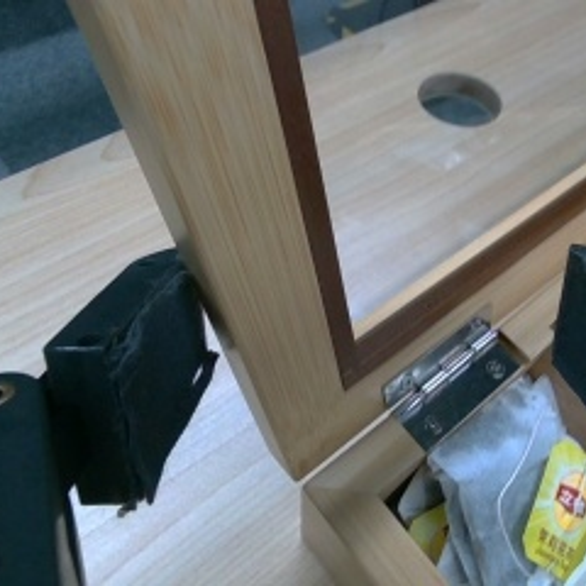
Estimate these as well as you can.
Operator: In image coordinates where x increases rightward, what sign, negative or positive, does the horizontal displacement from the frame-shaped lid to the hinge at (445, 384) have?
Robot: positive
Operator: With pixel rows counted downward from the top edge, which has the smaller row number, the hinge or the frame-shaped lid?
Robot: the frame-shaped lid
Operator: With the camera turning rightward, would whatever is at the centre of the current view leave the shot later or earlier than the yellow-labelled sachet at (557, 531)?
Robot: earlier
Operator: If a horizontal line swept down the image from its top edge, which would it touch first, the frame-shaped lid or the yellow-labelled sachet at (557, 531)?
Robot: the frame-shaped lid
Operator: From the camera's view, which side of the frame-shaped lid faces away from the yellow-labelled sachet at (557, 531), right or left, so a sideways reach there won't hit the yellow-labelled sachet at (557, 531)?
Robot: left
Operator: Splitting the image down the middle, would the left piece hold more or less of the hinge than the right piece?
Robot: less
